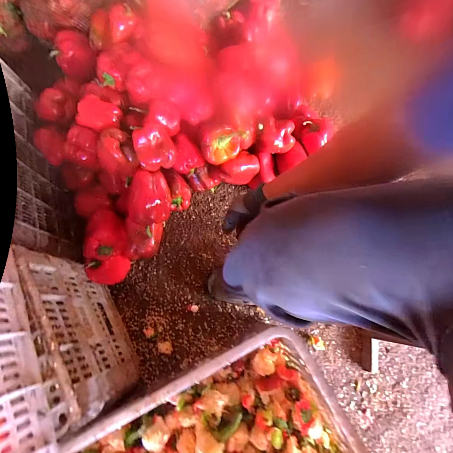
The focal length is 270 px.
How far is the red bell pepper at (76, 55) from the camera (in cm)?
73.3
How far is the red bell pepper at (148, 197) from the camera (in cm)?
64.6
